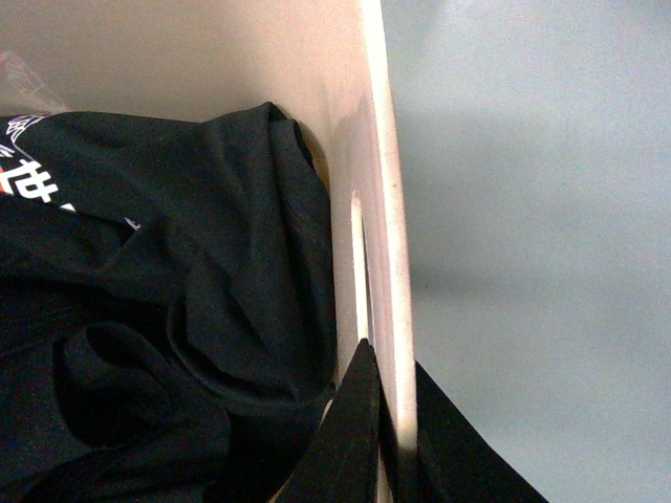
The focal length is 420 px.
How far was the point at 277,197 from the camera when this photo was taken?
0.189 meters

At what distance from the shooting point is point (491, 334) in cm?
34.5

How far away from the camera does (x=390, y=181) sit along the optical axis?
6.8cm

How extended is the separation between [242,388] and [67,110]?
18.2cm

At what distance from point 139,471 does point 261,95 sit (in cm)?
20.3

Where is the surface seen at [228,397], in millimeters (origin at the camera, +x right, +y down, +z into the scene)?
(-52, 69, 202)

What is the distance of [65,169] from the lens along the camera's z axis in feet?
0.711

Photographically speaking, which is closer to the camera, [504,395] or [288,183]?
[288,183]

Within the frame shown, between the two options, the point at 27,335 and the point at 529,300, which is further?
the point at 529,300

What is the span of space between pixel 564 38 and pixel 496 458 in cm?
42.5

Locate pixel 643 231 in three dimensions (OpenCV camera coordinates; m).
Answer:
(0.266, -0.022, 0.357)

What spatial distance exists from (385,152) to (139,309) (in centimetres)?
21.0

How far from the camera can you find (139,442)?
8.57 inches

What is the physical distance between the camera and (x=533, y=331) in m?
0.346

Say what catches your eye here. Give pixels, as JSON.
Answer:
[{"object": "slim handle cut-out", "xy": [356, 252]}]

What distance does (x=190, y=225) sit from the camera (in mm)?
197

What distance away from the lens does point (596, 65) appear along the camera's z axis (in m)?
0.370
